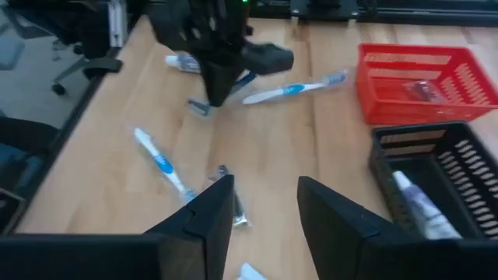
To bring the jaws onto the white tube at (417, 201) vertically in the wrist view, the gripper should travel 9.3 centimetres down.
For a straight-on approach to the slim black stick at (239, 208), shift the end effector 2.0 centimetres to the left and 11.0 centimetres down.
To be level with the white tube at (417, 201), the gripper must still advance 12.4 centimetres.
